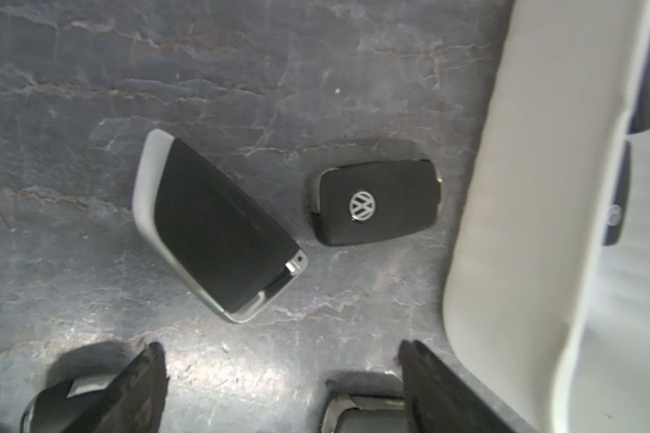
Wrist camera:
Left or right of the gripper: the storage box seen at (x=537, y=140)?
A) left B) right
B
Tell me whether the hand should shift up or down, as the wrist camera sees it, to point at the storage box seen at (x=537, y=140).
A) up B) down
A
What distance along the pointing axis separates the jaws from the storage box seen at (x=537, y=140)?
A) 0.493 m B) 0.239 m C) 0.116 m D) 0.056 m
D
